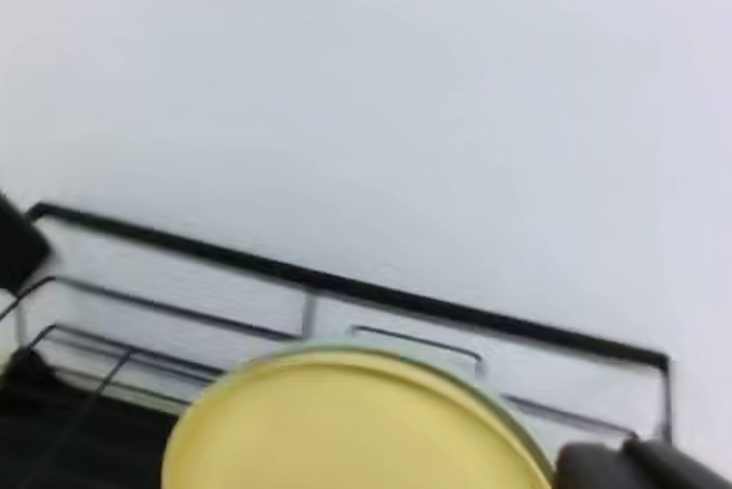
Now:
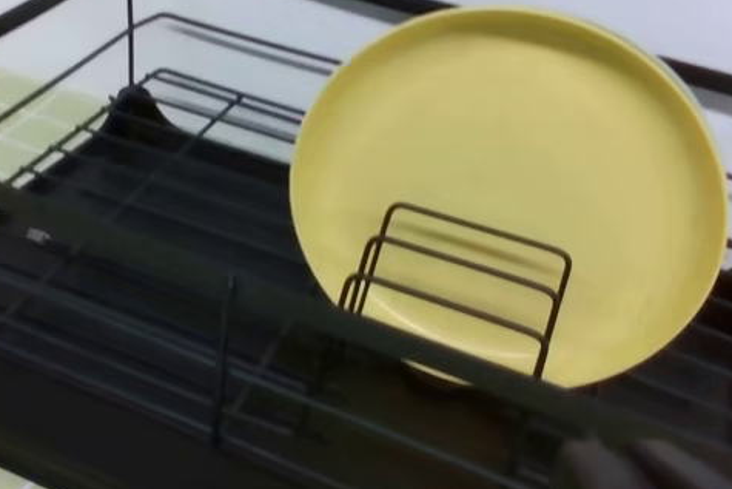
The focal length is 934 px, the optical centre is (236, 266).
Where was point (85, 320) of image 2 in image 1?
out of view
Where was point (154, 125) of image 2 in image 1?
[48, 389]
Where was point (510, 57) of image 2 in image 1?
[359, 387]
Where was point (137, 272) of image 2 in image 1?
out of view
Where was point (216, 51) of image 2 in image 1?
[106, 308]
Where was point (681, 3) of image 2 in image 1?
[527, 275]
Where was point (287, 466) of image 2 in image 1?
out of view
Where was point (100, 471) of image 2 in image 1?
out of view
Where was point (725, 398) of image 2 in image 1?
out of view
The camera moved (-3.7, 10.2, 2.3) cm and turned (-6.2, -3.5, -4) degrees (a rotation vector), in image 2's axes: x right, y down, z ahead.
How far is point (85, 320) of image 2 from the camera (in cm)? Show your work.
In image 1: out of view, so can't triangulate
Depth: about 47.7 cm
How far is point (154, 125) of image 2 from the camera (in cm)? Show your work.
In image 1: (48, 389)
Lens distortion: small
With the camera's turn undone = (48, 389) rotated by (6.2, 3.5, 4) degrees = (103, 275)
Disparity in y = 275 - 125 = 150 px
Pixels from centre = 275 - 266 = 9 px
Depth = (focal length * move down - pixels from centre * move ahead) / disparity = (934 * 10.2 - 9 * 2.3) / 150 = (9526.8 - 20.7) / 150 = 9506.1 / 150 = 63.4 cm
